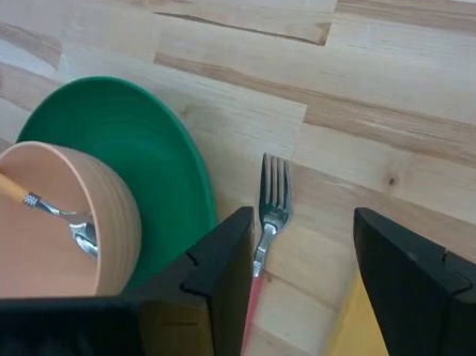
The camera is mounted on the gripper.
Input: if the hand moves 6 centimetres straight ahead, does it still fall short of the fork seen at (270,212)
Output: yes
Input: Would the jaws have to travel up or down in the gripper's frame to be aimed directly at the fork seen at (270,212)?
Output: down
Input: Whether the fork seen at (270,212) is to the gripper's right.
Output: no
